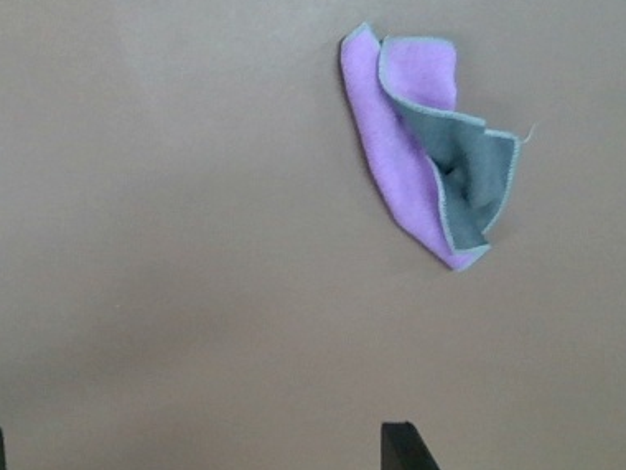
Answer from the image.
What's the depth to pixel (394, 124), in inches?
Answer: It's 22.9 in away.
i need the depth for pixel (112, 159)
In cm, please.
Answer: Close to 56.3 cm.
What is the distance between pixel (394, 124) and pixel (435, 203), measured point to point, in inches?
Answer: roughly 3.3 in
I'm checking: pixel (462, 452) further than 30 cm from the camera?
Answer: Yes.
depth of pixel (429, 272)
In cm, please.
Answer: About 63.0 cm from the camera.
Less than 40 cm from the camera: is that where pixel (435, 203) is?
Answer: No.
